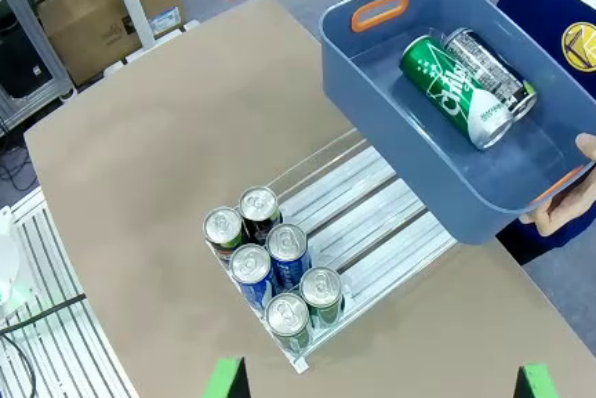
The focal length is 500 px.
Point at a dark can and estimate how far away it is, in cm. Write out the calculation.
Pixel: (286, 242)
Opposite edges: (273, 260), (306, 250)
Apparent span = √((306 - 273)² + (260 - 250)²) = 34 px
Physical span ≈ 4.2 cm
Distance from the camera = focal length × physical span / apparent span = 500 × 4.2 / 34 = 61.8 cm
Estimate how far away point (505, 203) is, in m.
0.498
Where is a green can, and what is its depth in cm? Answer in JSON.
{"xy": [439, 76], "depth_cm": 49.8}
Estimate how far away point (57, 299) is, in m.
0.819
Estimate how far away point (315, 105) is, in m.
0.861
